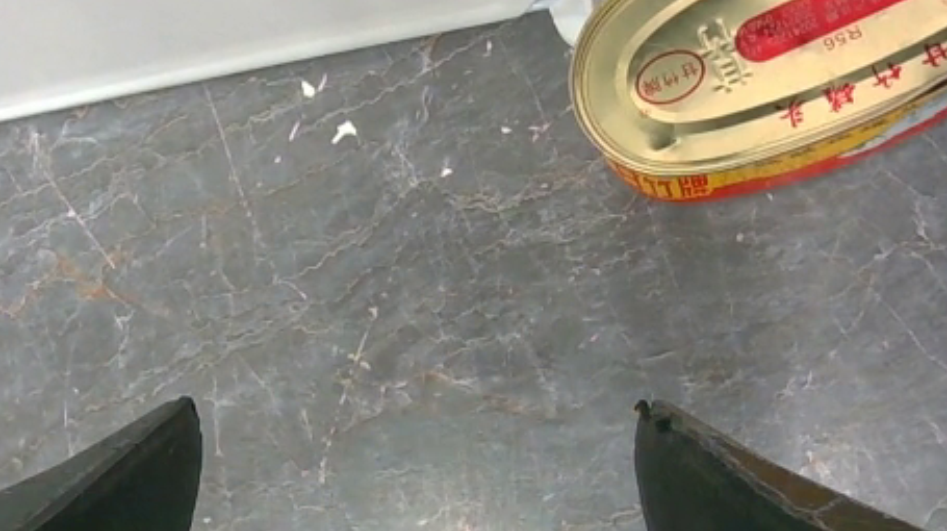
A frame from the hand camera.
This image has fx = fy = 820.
The oval gold tin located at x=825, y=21 - right of the hand or not? Answer yes or no.
Yes.
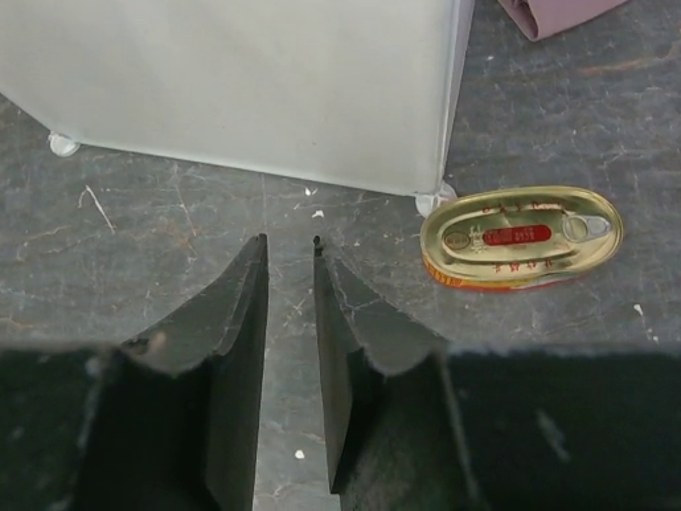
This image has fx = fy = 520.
The oval gold tin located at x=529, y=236 - right of the hand or not? Answer yes or no.
Yes.
